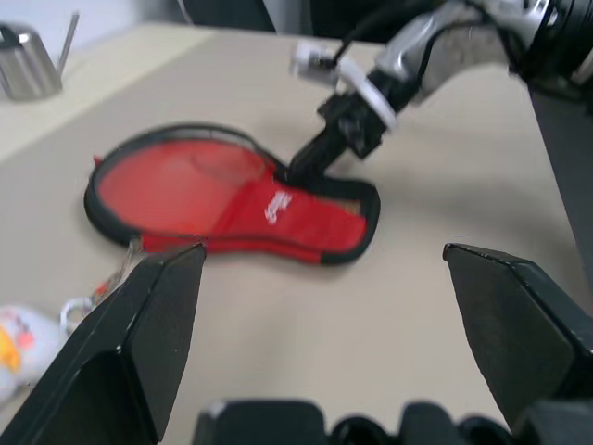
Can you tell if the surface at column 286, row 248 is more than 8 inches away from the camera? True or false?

true

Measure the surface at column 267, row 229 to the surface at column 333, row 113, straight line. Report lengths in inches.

4.6 inches

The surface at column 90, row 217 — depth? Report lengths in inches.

12.7 inches

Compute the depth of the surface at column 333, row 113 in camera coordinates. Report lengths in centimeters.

31.6 centimeters

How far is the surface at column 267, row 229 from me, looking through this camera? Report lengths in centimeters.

29.2 centimeters

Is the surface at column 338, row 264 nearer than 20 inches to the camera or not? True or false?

true

